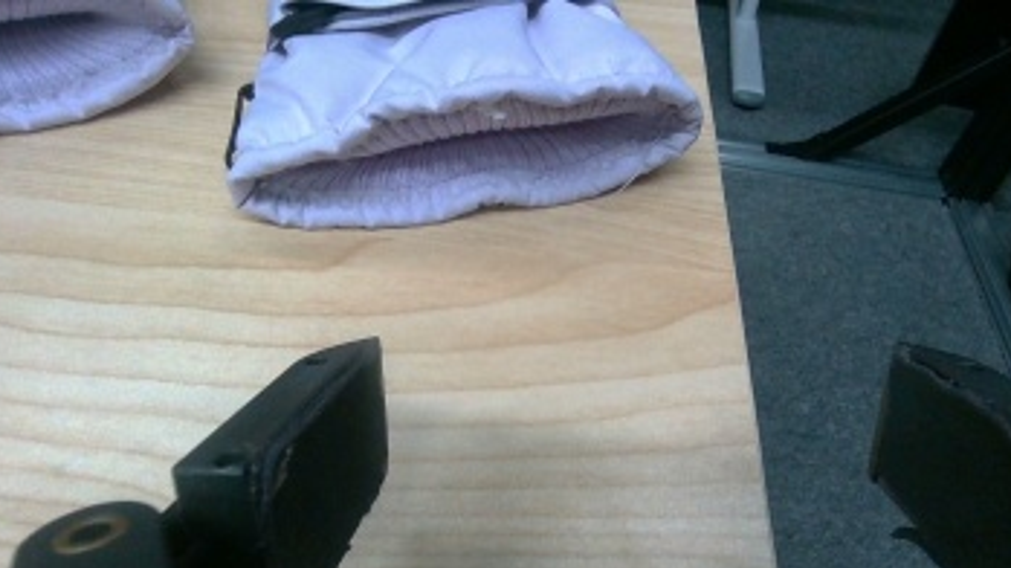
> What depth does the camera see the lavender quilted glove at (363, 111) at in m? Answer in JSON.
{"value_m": 0.141}
